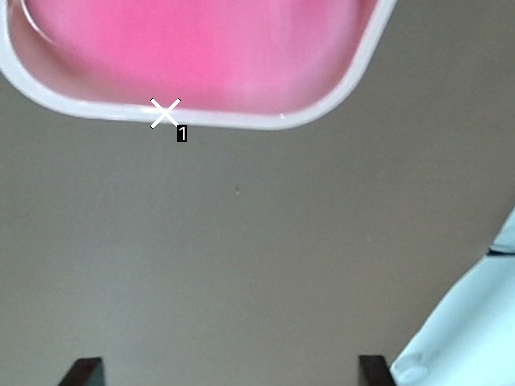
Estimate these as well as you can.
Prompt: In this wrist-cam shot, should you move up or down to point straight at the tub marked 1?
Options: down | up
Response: up

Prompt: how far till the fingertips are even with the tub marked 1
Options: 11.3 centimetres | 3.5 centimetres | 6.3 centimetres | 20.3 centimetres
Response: 20.3 centimetres

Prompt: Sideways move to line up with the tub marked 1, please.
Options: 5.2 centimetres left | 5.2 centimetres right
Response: 5.2 centimetres left

